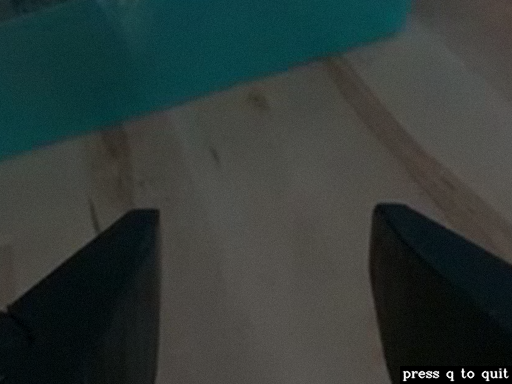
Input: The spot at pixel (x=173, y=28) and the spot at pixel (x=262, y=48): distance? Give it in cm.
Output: roughly 4.6 cm
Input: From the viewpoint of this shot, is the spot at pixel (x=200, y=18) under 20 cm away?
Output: nope
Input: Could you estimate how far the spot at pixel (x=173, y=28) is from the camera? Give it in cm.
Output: roughly 34.3 cm
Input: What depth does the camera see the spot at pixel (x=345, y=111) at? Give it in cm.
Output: roughly 34.9 cm
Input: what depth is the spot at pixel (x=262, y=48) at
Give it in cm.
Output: roughly 36.8 cm
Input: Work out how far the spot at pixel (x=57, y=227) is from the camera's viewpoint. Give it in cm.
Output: roughly 32.2 cm
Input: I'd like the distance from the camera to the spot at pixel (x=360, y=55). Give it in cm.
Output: roughly 37.9 cm
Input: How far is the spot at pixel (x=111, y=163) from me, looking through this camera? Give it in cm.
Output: roughly 34.7 cm
